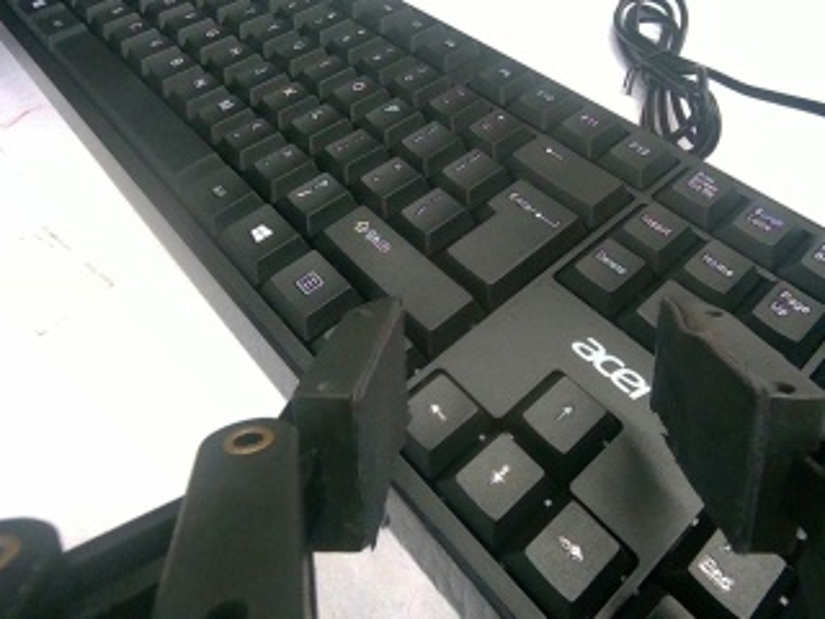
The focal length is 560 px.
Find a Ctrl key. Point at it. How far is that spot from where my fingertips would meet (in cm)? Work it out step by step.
Where the fingertips would meet: at (525, 341), depth ≈ 11.2 cm
Ctrl key: at (310, 292), depth ≈ 13.7 cm
Forward = object depth − fingertip depth = 13.7 − 11.2 = 2.5 cm
Right of the fingertips ≈ -5.1 cm
Down from the fingertips ≈ -1.0 cm
Total distance = √(forward² + right² + down²) = √(2.5² + (-5.1)² + (-1.0)²) = 5.8 cm
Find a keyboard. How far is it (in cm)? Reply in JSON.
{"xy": [362, 161], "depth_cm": 16.6}
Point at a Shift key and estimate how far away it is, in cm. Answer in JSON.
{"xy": [380, 264], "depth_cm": 14.2}
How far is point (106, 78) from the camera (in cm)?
20.1
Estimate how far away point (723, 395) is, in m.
0.076
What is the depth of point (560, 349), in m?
0.130
